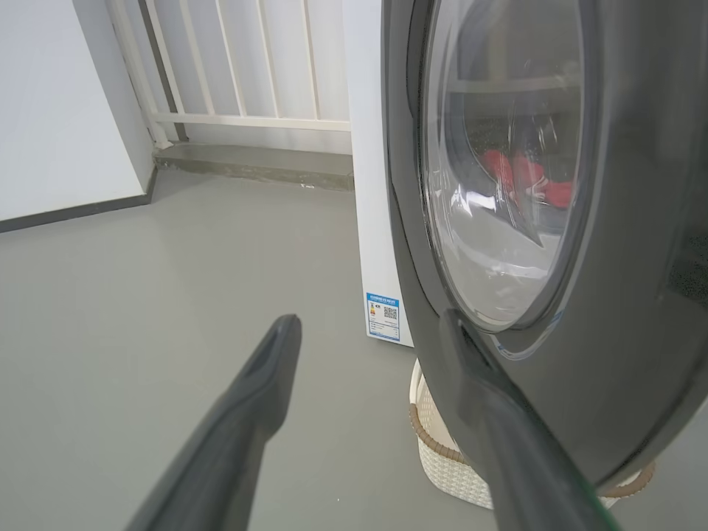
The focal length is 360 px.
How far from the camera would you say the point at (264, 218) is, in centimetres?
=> About 123.8 centimetres.
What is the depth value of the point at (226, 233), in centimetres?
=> About 117.8 centimetres.
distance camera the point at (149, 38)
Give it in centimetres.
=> About 126.4 centimetres.
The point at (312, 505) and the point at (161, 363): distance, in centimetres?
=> About 43.0 centimetres.
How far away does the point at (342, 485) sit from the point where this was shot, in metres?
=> About 0.511 metres.
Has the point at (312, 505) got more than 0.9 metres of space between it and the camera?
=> No.
